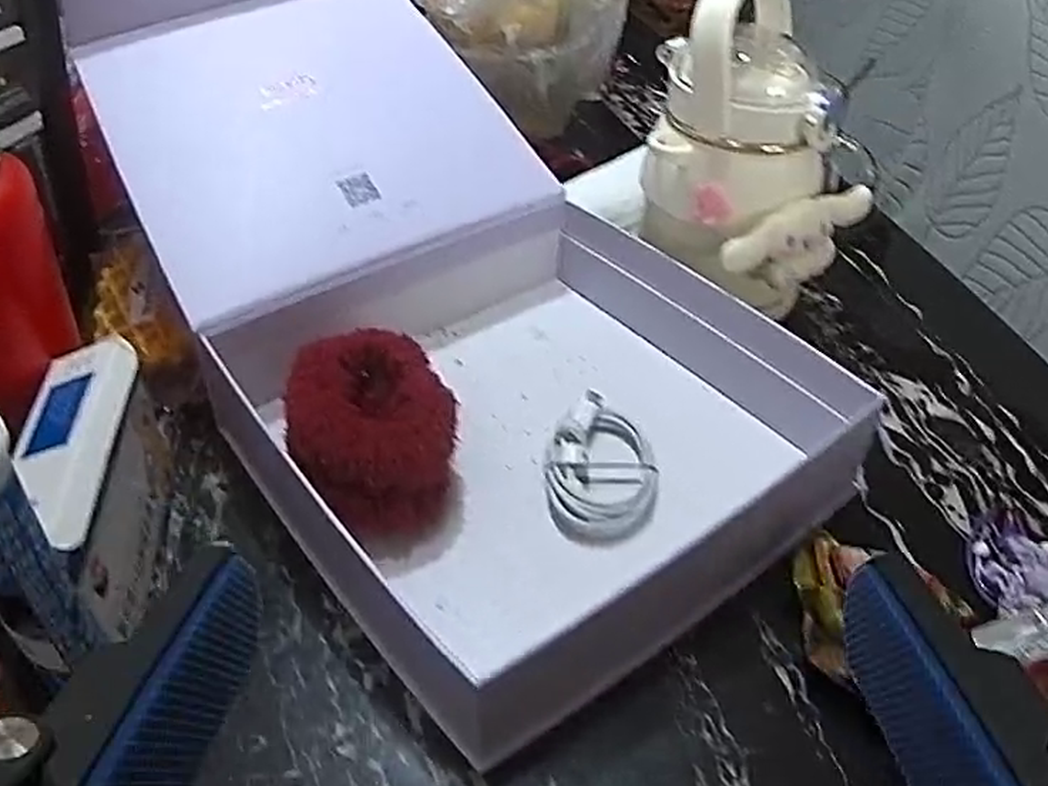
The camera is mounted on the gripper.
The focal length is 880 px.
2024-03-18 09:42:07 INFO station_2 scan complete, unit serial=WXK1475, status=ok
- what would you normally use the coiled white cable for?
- it's normally used for charging a device or connecting it to something.
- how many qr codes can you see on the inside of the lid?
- just one
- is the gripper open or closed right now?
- it's open
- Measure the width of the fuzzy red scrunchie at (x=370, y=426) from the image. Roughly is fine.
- Close to 71 millimetres.
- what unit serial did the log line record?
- the log line recorded the unit serial as WXK1475.
